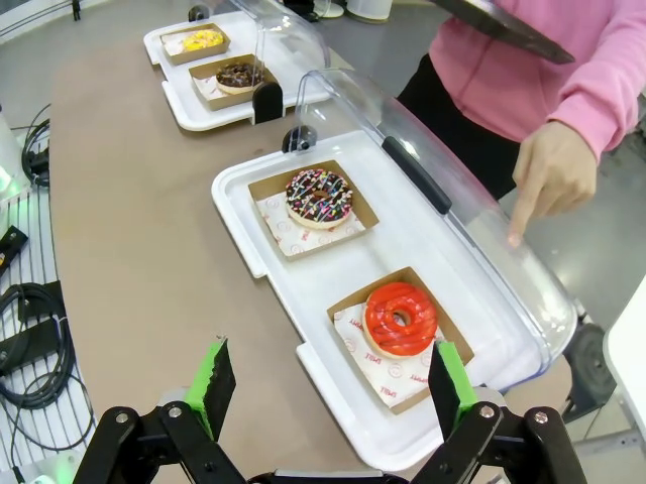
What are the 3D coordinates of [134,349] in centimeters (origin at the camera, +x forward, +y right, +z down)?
(38.9, -22.8, 11.9)

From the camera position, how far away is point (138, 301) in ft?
1.376

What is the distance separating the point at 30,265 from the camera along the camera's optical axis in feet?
1.836

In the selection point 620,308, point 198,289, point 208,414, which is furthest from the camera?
point 620,308

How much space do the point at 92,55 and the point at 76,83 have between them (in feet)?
0.410

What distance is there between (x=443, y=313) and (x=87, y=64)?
0.937 m

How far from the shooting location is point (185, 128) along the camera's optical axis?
558mm

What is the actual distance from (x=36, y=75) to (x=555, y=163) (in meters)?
3.128

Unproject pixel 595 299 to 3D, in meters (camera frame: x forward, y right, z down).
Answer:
(1.647, 1.530, 0.277)

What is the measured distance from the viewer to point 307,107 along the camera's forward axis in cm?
47.2

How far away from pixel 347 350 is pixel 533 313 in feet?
0.724

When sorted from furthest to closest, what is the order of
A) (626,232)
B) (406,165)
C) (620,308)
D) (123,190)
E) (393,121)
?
1. (626,232)
2. (620,308)
3. (123,190)
4. (393,121)
5. (406,165)

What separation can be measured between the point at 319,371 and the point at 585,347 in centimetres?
116.7

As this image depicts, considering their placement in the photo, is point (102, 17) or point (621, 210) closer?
point (621, 210)

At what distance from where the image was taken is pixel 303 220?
1.598ft

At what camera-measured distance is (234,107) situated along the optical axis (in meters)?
0.609

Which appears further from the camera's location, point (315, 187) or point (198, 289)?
point (315, 187)

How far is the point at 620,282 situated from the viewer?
1751 millimetres

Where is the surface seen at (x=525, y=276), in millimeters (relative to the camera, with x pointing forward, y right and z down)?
(296, 183, 23)

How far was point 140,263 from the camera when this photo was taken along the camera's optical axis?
17.61 inches

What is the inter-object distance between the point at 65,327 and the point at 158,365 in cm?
27.2

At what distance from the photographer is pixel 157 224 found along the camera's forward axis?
1.579ft
